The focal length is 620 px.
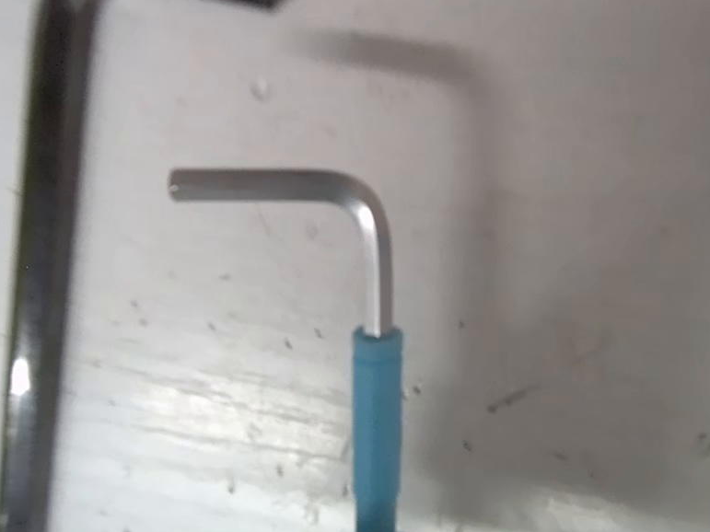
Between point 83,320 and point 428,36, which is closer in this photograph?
point 428,36

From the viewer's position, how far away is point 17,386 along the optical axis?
0.126 meters

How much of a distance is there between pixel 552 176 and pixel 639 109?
0.016 m

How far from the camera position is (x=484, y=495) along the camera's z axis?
0.116 metres

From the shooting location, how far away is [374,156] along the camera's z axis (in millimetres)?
104

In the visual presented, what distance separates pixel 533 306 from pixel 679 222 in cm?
2.6

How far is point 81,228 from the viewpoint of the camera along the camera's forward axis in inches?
4.59

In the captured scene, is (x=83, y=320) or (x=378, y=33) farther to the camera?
(x=83, y=320)

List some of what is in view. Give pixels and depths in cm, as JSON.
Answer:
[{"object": "blue hex key", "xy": [375, 401], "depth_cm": 8.4}]

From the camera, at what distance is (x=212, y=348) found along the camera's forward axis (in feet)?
0.386

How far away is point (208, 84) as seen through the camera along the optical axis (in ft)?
0.346

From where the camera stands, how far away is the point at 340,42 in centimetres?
10.0

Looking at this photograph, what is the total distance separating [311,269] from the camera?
4.36 inches

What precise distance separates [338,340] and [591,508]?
0.175ft

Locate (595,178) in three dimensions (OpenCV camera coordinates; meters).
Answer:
(0.039, -0.014, 0.099)

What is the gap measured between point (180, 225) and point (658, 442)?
91 mm

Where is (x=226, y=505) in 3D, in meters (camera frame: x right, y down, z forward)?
(-0.025, 0.043, 0.125)
